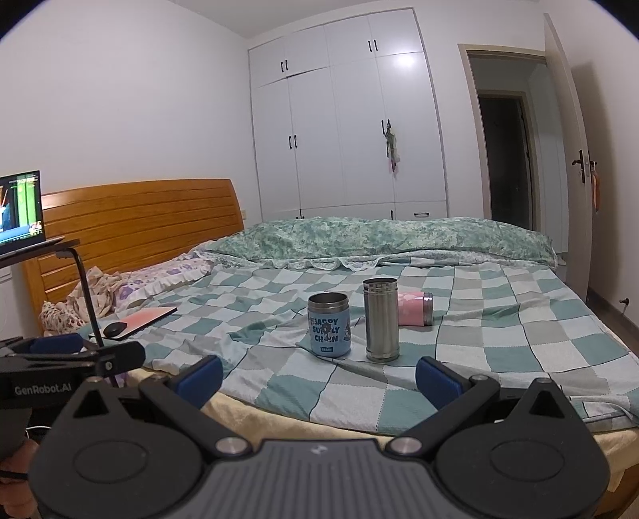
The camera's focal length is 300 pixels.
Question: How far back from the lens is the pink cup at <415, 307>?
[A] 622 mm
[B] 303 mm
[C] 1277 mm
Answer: [A] 622 mm

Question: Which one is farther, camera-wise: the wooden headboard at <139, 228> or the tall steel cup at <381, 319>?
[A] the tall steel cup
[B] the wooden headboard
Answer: [B] the wooden headboard

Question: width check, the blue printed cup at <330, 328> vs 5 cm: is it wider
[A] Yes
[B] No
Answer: [A] Yes

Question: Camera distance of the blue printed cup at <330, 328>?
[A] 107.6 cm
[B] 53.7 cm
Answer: [B] 53.7 cm

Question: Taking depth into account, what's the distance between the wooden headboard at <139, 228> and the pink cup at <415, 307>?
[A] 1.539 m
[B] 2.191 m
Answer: [A] 1.539 m

